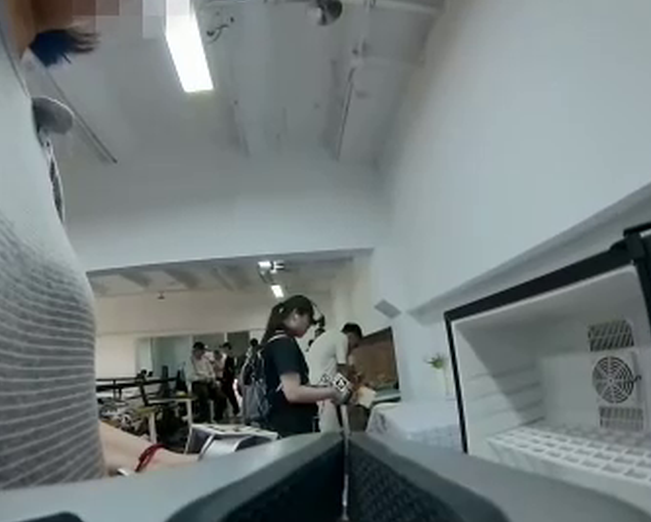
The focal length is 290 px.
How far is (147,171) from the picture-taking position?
9.926 ft

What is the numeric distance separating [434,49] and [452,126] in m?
0.614

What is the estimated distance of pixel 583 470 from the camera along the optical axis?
240 mm

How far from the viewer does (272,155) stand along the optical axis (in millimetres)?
3179

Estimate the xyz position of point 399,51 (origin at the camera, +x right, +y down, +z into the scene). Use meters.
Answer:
(0.529, -1.565, 1.938)

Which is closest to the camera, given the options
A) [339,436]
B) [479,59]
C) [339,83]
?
[339,436]

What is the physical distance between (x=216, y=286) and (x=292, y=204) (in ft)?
8.918

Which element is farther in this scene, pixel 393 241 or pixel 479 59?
pixel 393 241

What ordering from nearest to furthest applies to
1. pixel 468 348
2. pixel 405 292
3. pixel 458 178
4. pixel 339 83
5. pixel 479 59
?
pixel 468 348, pixel 479 59, pixel 458 178, pixel 339 83, pixel 405 292

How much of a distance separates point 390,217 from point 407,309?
0.981m

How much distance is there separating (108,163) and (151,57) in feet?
5.649

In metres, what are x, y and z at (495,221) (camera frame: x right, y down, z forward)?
(0.879, -0.217, 1.402)

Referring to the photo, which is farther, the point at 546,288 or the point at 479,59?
the point at 479,59

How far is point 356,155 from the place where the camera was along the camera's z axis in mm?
3199

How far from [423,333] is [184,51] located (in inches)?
111.44

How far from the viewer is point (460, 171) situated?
1.695 metres

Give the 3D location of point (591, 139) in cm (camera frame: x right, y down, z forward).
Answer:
(91.6, -45.0, 78.3)

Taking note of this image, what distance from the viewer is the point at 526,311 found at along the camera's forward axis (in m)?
0.403

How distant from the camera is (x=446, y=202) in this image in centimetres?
189.2

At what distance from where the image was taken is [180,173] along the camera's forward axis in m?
3.044

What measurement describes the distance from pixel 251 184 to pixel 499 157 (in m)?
2.424

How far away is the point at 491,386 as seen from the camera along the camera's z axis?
49.4 centimetres
